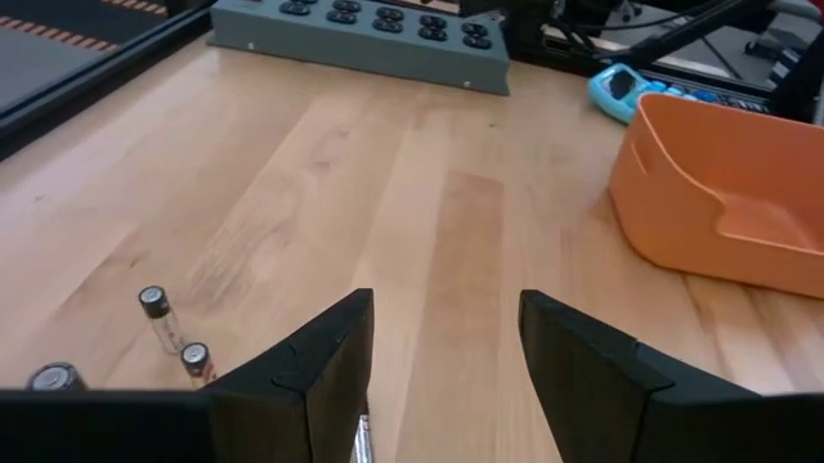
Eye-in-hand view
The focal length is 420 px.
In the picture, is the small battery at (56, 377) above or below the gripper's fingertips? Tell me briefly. In the picture, the small battery at (56, 377) is below the gripper's fingertips.
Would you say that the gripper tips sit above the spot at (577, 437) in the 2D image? Yes.
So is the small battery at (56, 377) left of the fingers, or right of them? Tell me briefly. Left!
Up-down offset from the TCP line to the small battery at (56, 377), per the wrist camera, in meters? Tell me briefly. Target offset 0.042 m down.
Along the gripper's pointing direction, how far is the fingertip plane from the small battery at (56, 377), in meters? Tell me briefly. 0.024 m or so.
